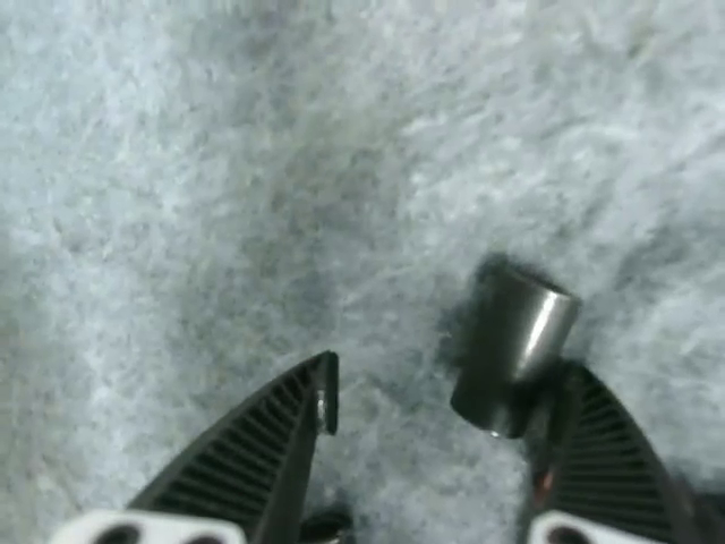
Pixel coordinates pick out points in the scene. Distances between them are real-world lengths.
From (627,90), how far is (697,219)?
29mm

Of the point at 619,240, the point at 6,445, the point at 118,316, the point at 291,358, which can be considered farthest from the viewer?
the point at 6,445

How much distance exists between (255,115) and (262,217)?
2.7cm

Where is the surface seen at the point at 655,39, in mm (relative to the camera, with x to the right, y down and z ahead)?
(56, -46, 102)

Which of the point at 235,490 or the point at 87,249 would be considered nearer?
the point at 235,490

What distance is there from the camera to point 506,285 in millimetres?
111

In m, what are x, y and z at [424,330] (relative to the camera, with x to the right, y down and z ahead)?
(0.012, 0.014, 0.123)

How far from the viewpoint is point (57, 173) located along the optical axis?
16.8 centimetres

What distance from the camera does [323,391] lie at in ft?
0.360

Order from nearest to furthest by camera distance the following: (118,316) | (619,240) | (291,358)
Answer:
(619,240), (291,358), (118,316)

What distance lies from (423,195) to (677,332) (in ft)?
0.199

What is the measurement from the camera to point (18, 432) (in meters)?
0.182

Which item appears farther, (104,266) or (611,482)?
(104,266)

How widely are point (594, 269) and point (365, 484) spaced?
78mm

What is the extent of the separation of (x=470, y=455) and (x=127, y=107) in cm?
13.9

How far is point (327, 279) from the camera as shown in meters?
0.132

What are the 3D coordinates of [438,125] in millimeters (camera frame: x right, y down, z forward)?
(15, -34, 119)

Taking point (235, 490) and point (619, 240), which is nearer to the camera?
point (235, 490)

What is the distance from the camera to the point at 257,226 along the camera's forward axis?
0.139 meters

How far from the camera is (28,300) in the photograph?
0.176 meters

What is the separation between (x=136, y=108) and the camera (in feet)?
0.503

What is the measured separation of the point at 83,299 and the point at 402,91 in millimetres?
122

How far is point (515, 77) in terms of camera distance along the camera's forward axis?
11.2 centimetres
